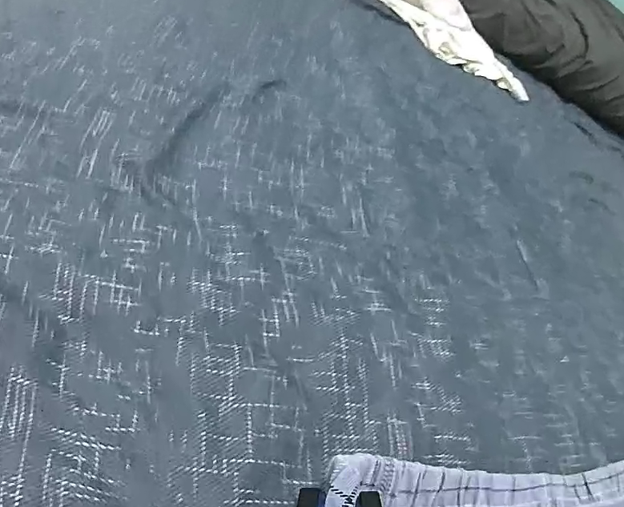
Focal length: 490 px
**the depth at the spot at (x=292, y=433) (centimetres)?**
15.7 centimetres from the camera.

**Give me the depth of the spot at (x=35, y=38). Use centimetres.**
I'd say 25.3 centimetres.

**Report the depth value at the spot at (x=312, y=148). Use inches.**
11.1 inches or so.

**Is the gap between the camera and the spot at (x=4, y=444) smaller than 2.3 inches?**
no

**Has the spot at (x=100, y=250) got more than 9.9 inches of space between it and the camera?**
no

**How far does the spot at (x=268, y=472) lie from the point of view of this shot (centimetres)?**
14.4 centimetres, roughly.

